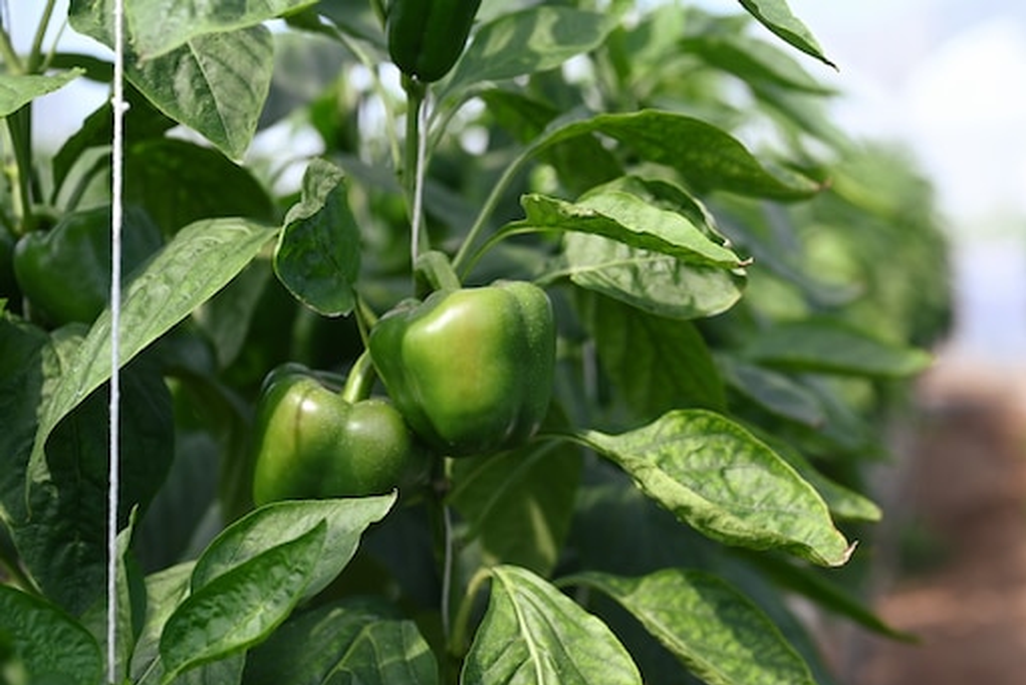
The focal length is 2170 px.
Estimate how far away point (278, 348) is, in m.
1.23
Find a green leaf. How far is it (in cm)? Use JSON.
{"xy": [685, 151], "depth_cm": 106.1}
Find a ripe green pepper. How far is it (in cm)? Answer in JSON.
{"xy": [468, 364], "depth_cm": 95.0}
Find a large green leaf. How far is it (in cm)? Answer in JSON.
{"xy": [153, 308], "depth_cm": 91.5}
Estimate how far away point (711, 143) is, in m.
1.05
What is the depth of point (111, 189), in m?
1.12
